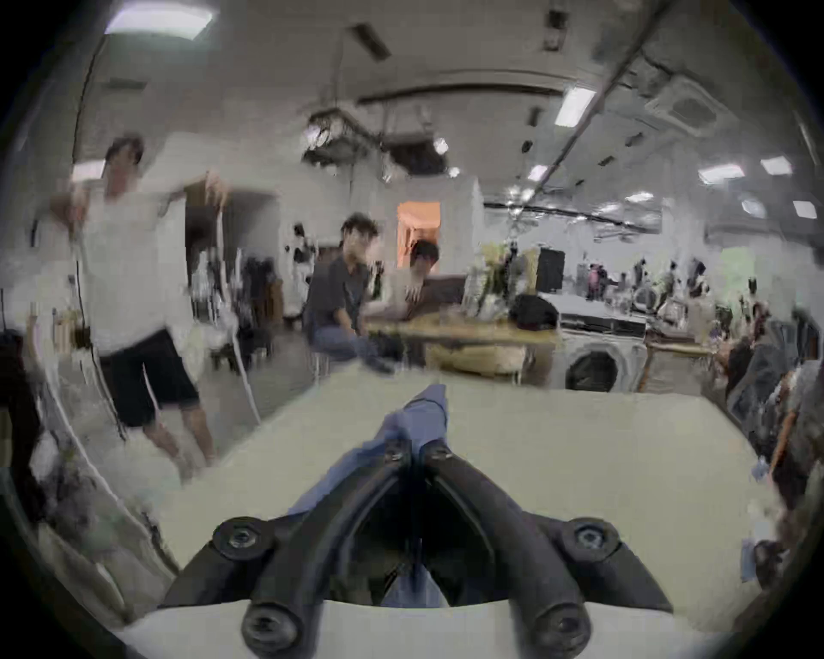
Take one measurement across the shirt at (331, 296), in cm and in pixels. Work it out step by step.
Physical span ≈ 36.1 cm
Endpoints: (308, 291), (361, 304)
Span in pixels = sqrt((361 - 308)^2 + (304 - 291)^2) = 55 px
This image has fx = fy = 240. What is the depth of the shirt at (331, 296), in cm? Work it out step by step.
Distance from the camera = focal length * physical span / span in pixels = 240 * 36.1 / 55 = 157.5 cm
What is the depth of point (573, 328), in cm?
114.3
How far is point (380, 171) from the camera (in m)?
5.452
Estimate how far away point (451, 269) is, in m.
5.973
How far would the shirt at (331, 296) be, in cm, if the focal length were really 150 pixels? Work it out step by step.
Distance from the camera = focal length * physical span / span in pixels = 150 * 36.1 / 55 = 98.5 cm
